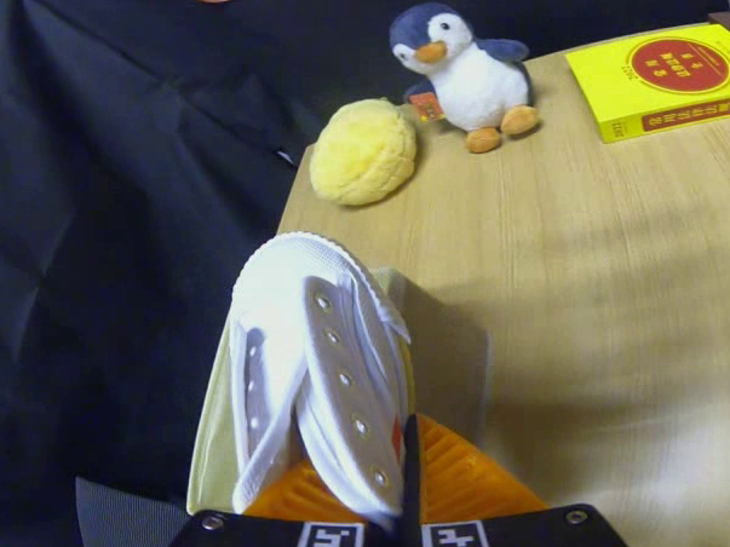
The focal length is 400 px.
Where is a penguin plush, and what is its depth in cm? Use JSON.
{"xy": [465, 81], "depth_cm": 43.2}
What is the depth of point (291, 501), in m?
0.083
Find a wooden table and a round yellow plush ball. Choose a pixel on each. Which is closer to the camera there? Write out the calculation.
Wooden table: pixel (632, 288), depth ≈ 30.8 cm
Round yellow plush ball: pixel (363, 153), depth ≈ 49.2 cm
Depths: 30.8 < 49.2
Answer: wooden table
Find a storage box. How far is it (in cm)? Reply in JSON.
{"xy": [210, 435], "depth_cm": 29.9}
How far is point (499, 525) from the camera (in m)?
0.063
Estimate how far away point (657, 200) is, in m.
0.327
